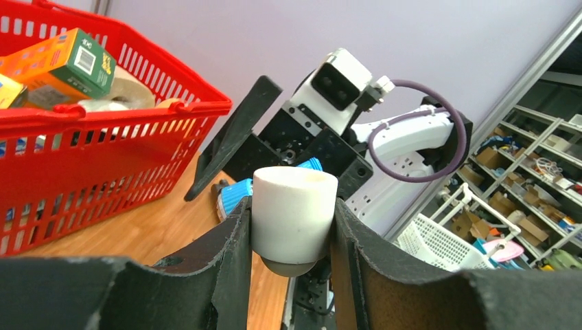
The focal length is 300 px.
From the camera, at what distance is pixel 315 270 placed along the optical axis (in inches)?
24.28

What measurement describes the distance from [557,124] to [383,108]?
5.450 meters

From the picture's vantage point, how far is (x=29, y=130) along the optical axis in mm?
261

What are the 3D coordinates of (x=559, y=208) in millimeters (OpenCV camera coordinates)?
(3770, 584, 4199)

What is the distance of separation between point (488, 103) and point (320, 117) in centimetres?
68.4

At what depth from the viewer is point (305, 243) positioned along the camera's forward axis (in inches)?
4.42

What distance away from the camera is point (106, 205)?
0.457 metres

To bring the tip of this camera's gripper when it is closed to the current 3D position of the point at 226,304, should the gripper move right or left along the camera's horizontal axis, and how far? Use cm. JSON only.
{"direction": "left", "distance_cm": 1.7}

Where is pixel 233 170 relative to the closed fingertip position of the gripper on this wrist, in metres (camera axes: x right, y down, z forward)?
(-0.059, -0.015, 0.139)

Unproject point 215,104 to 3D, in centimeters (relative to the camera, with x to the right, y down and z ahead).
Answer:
(-13.4, -10.5, 49.3)

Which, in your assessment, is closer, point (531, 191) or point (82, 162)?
point (82, 162)

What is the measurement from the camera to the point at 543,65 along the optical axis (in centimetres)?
71.0

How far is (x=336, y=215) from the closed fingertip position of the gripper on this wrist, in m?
0.033

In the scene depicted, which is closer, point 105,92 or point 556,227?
point 105,92

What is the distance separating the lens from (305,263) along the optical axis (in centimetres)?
11.6

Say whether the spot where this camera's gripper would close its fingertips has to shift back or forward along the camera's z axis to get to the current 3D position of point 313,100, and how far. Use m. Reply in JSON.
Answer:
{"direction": "forward", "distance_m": 0.129}

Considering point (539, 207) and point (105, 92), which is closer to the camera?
point (105, 92)

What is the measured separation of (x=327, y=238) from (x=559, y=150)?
5.948m

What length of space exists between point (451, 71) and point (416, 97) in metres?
0.104

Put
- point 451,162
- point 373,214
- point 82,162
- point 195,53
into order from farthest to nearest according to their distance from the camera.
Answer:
point 195,53 > point 373,214 > point 451,162 > point 82,162

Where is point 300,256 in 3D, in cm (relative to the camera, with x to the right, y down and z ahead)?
(0.2, 3.4, 11.3)

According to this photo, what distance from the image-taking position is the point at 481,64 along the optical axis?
72.8 centimetres

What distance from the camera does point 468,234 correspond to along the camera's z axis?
395.7cm

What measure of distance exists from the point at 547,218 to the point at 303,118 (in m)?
5.116

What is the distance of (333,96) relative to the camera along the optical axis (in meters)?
0.271

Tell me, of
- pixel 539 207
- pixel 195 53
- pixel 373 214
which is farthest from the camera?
pixel 539 207
